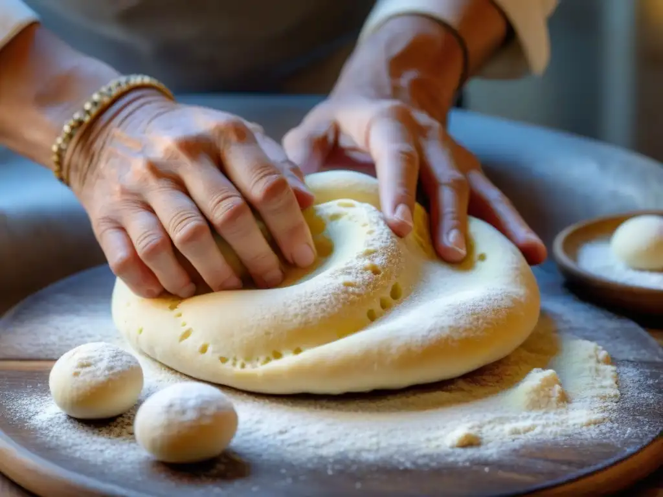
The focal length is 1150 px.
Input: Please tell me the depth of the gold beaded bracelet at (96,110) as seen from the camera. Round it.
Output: 75 cm
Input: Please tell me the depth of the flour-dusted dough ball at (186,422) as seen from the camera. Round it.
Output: 56 cm
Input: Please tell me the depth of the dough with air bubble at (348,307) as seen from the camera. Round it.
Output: 64 cm
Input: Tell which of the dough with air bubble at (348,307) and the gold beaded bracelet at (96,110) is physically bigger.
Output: The dough with air bubble
